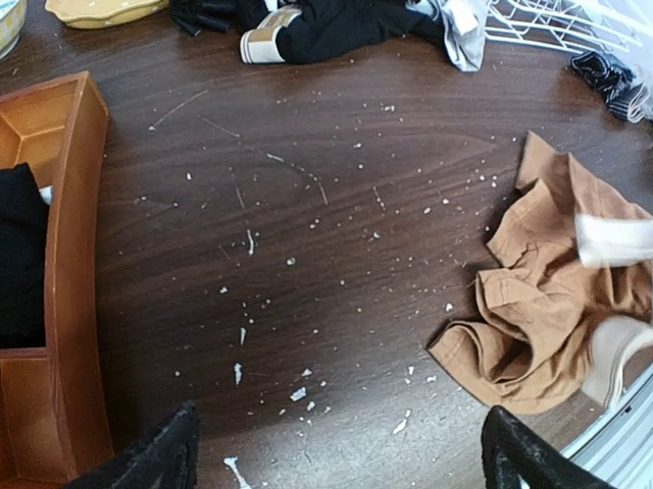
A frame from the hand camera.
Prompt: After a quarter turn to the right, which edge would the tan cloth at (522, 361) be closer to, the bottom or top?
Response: Bottom.

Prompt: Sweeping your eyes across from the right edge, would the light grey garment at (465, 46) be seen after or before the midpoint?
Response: Before.

